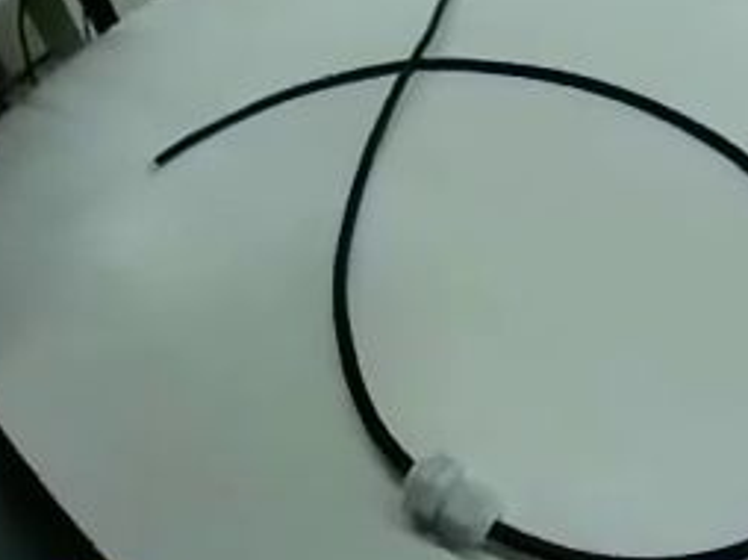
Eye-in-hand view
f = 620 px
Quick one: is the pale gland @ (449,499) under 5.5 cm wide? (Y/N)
Y.
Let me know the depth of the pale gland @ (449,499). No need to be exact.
That's 8 in.
